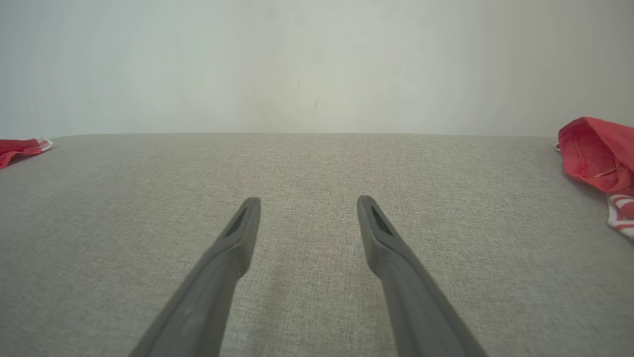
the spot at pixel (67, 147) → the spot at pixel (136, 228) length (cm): 29
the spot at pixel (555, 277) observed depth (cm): 13
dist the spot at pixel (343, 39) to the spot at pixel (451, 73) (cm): 19
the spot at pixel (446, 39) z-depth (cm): 37
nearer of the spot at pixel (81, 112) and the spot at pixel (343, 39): spot at pixel (343, 39)
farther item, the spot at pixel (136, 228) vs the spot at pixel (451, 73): spot at pixel (451, 73)
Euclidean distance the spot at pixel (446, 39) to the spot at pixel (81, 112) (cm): 84
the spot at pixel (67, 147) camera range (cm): 34
